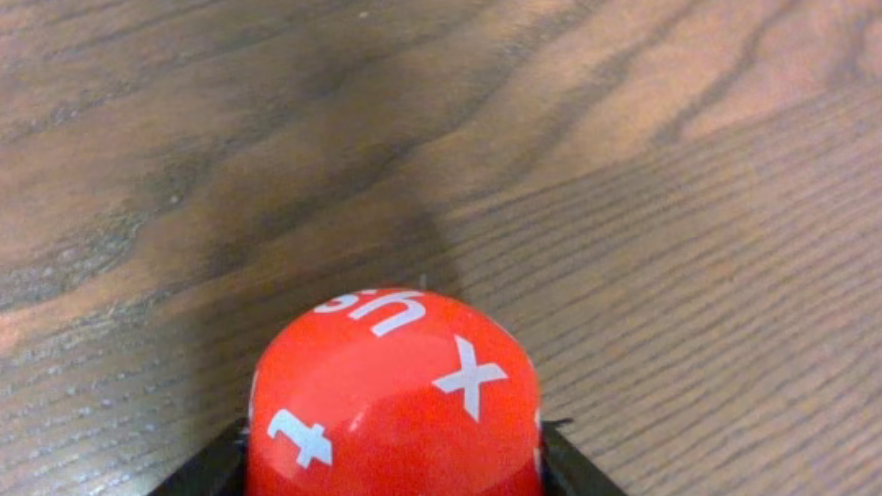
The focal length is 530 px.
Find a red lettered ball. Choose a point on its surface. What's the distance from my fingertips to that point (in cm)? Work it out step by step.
Where the fingertips would meet: at (386, 463), depth ≈ 9.5 cm
Red lettered ball: at (395, 480), depth ≈ 7.0 cm
Forward = object depth − fingertip depth = 7.0 − 9.5 = -2.5 cm
Right of the fingertips ≈ 0.1 cm
Down from the fingertips ≈ -0.7 cm
Distance = √(forward² + right² + down²) = √((-2.5)² + 0.1² + (-0.7)²) = 2.6 cm
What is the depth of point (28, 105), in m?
0.13
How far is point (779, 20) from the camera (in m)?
0.16
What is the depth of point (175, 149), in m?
0.13
